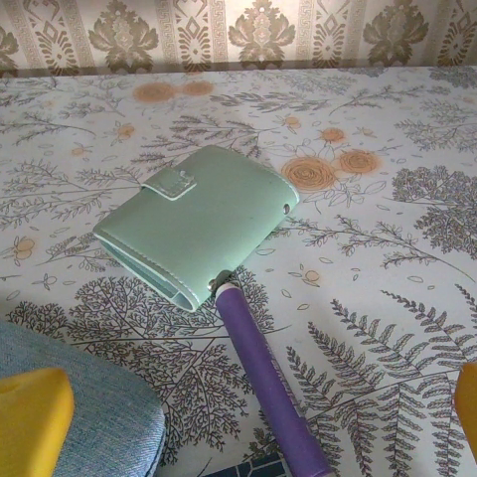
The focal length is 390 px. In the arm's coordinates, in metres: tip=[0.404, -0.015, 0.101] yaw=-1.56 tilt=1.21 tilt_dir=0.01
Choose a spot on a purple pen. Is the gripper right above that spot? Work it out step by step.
Purple pen: at (301, 449)
Spot straight below the gripper: (263, 474)
Gap right in the image ~ 0.014 m
Gap up in the image ~ 0.007 m
Image right, in the arm's axes = (cos(yaw), sin(yaw)) = (cos(-1.56), sin(-1.56)) = (0.011, -1.000)
Image up, in the arm's axes = (-sin(yaw), cos(yaw)) = (1.000, 0.011)
Move = gap right * image right + gap up * image up = 0.014 * (0.011, -1.000) + 0.007 * (1.000, 0.011) = (0.007, -0.014) m
Goal = tip + move = (0.404, -0.015) + (0.007, -0.014) = (0.411, -0.029) m
Distance to move = sqrt(0.007**2 + (-0.014)**2) = 0.016 m
Lined up (within 0.02 m)? 0.016 < 0.02, so yes
